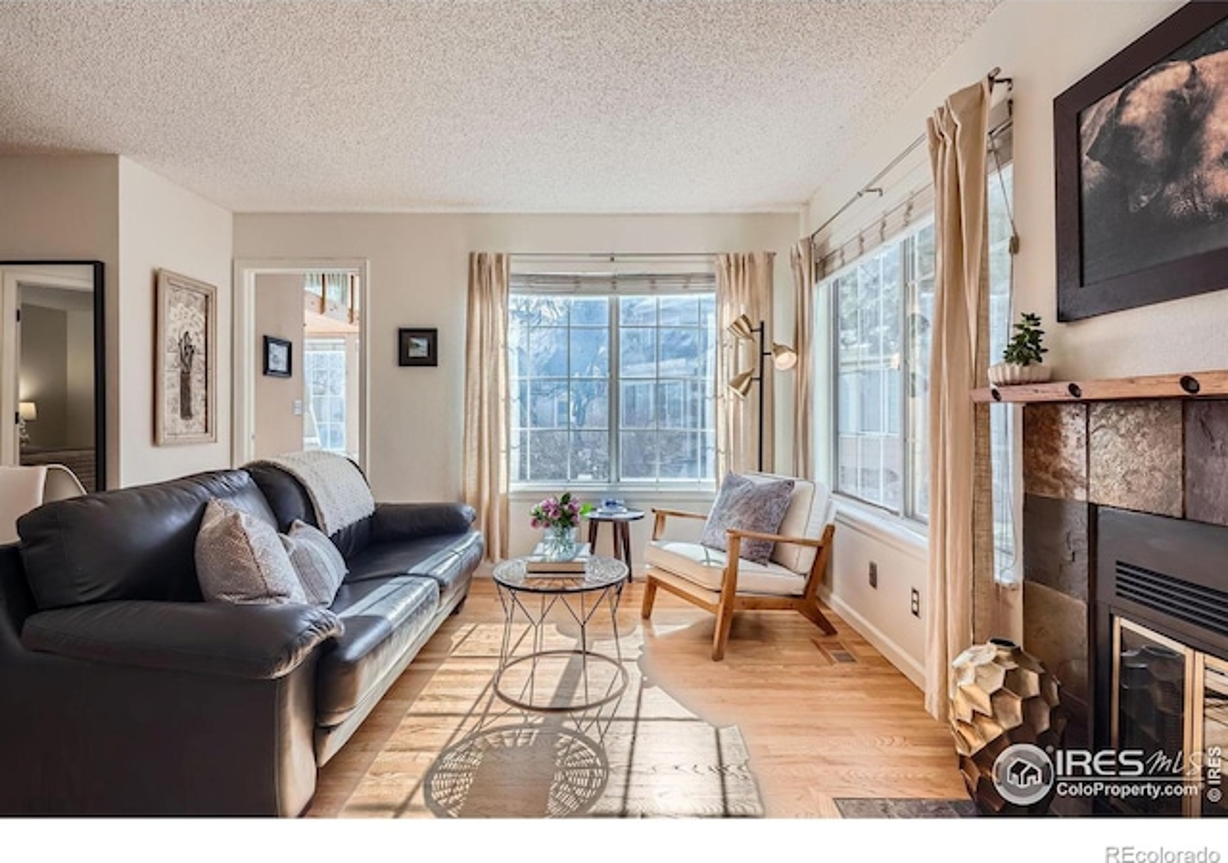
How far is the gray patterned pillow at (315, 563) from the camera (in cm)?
215.0
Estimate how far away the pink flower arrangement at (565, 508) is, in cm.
280.9
